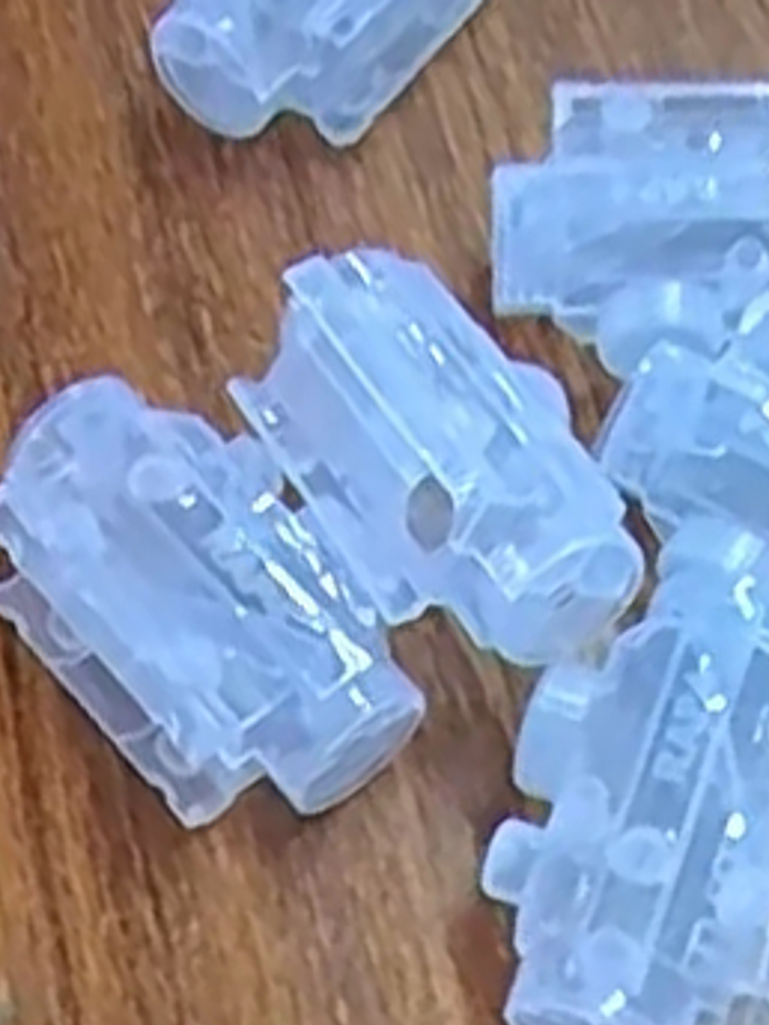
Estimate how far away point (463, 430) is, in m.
0.254
